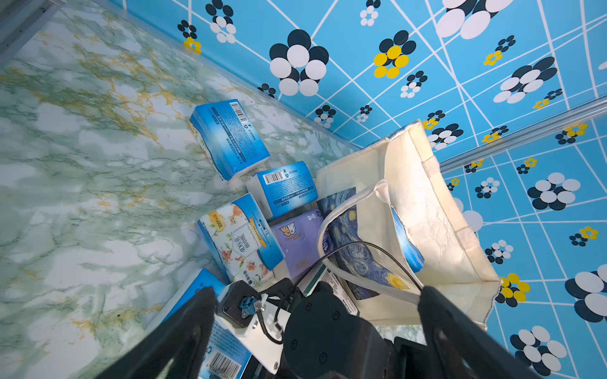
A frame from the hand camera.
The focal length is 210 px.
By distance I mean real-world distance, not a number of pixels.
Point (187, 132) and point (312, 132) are 35.6 centimetres apart.
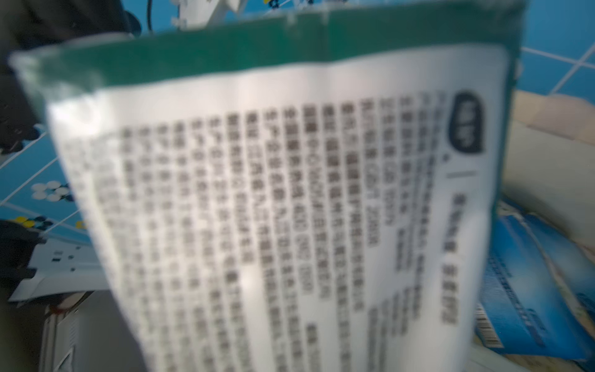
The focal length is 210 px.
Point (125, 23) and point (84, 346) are 80.5 centimetres apart.
